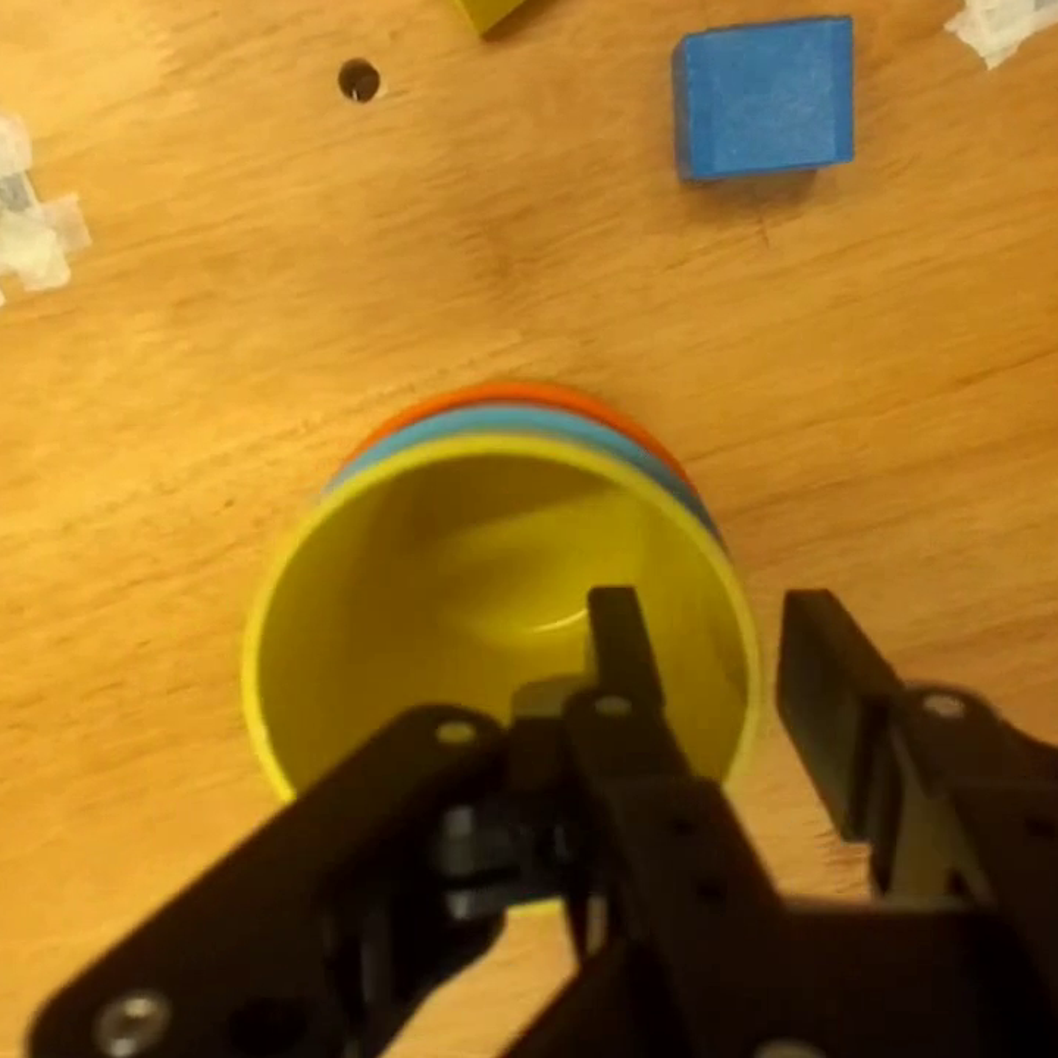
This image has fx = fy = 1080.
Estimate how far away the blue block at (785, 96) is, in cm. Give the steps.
Physical size ≈ 3.7 cm
Endpoints: (673, 108), (853, 89)
Size in pixels = sqrt((853 - 673)^2 + (108 - 89)^2) = 181 px
Depth = focal length * physical size / size in pixels = 1080 * 3.7 / 181 = 22.1 cm
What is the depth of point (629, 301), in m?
0.268
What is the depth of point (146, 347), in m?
0.276
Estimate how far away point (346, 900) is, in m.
0.095
